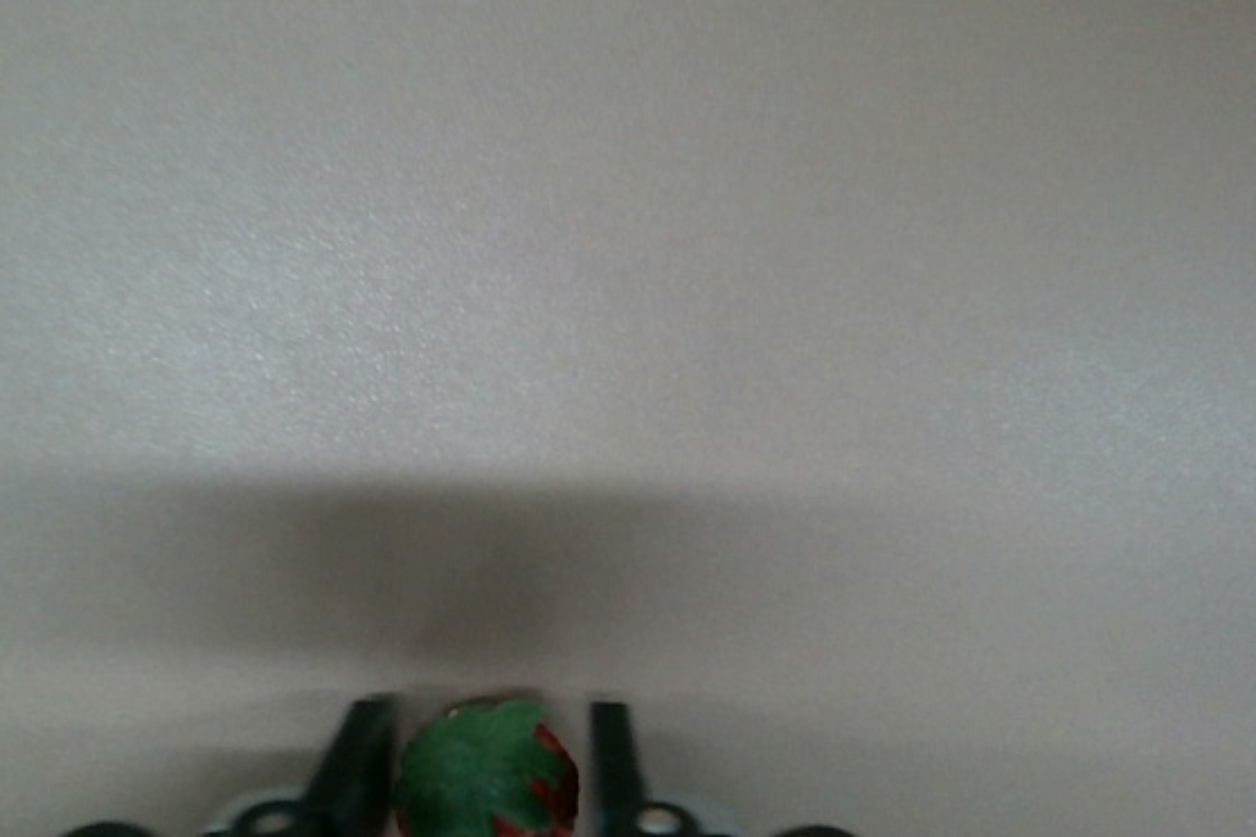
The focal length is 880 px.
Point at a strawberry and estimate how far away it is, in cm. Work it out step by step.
Location: (487, 786)
Edge pixels: (399, 774), (574, 818)
Size in the image = √((574 − 399)² + (818 − 774)²) = 180 px
Actual size ≈ 3.0 cm
Distance = focal length × actual size ÷ size in the image = 880 × 3.0 ÷ 180 = 14.7 cm
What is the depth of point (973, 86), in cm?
18.0
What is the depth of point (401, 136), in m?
0.163
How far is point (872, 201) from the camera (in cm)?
17.7
